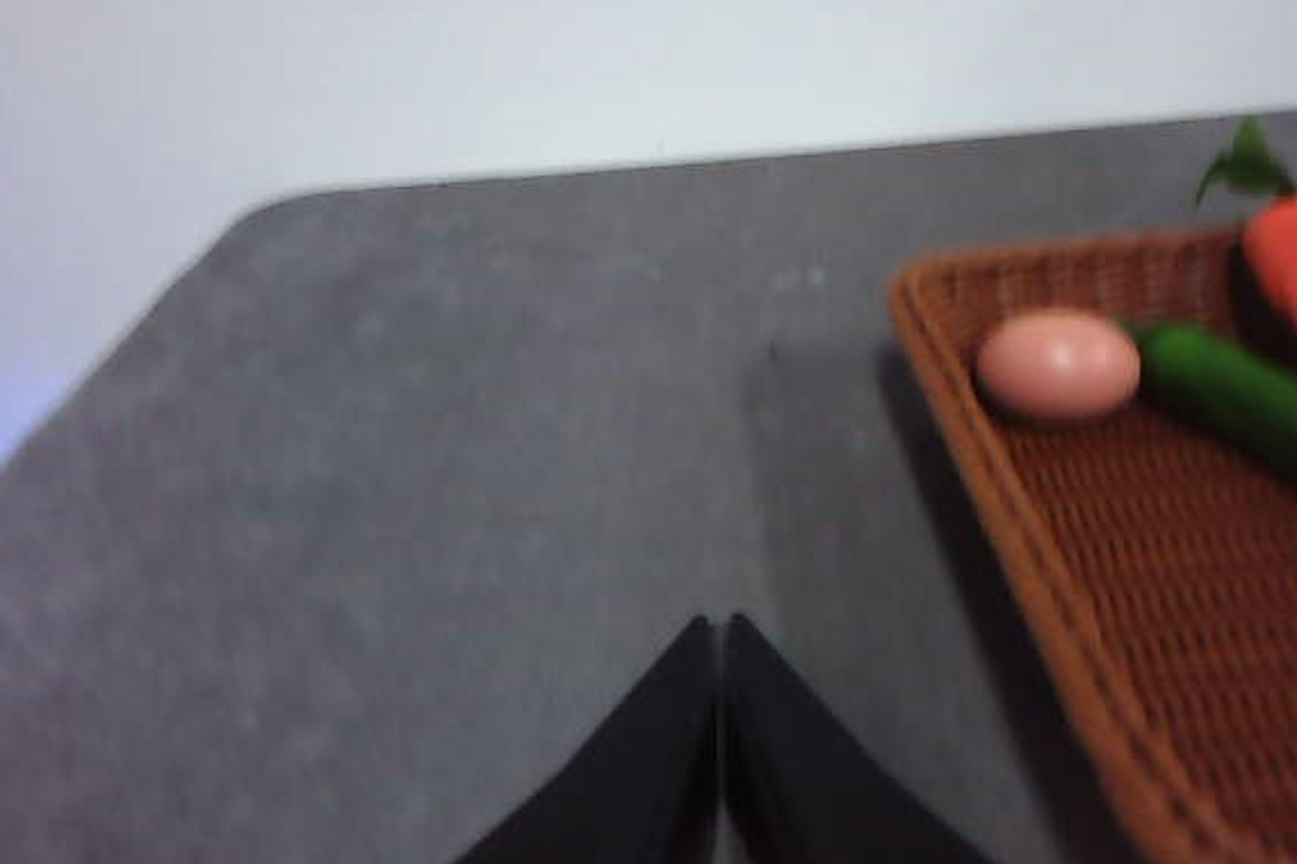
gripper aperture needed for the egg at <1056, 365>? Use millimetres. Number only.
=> 58
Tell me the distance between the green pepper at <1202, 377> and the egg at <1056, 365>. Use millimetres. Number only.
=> 51
